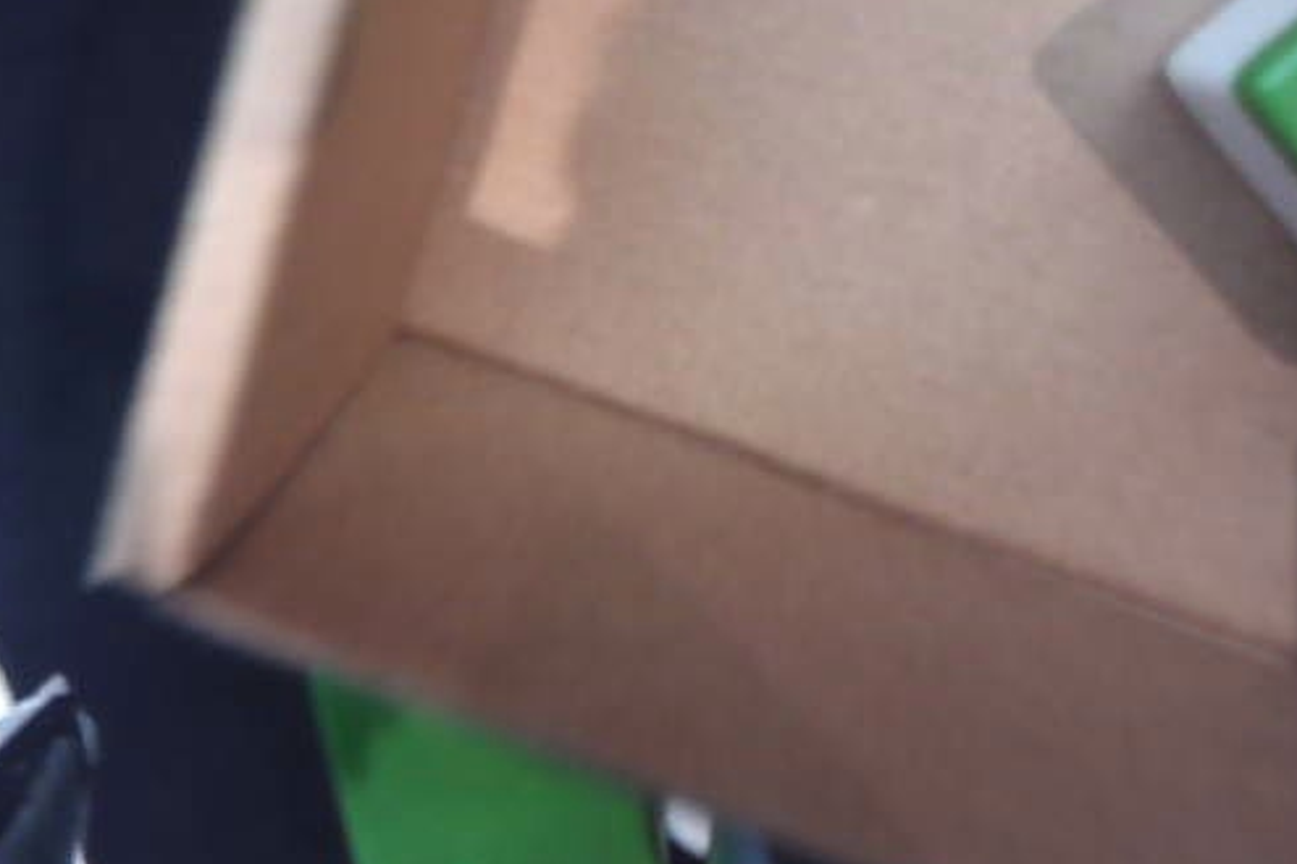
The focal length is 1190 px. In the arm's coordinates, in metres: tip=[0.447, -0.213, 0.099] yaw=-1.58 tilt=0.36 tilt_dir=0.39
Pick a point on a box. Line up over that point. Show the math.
Box: pixel (733, 355)
Going straight down, the gripper lands at: (493, 511)
Offset right in the picture ~ 0.027 m
Offset up in the picture ~ 0.022 m
Picture right, in the arm's axes = (cos(yaw), sin(yaw)) = (cos(-1.58), sin(-1.58)) = (-0.009, -1.000)
Picture up, in the arm's axes = (-sin(yaw), cos(yaw)) = (1.000, -0.009)
Move = offset right * picture right + offset up * picture up = 0.027 * (-0.009, -1.000) + 0.022 * (1.000, -0.009) = (0.022, -0.027) m
New position = tip + move = (0.447, -0.213) + (0.022, -0.027) = (0.469, -0.240) m
Length of the move = sqrt(0.022**2 + (-0.027)**2) = 0.035 m
Lined up before moving (within 0.02 m)? 0.035 >= 0.02, so no
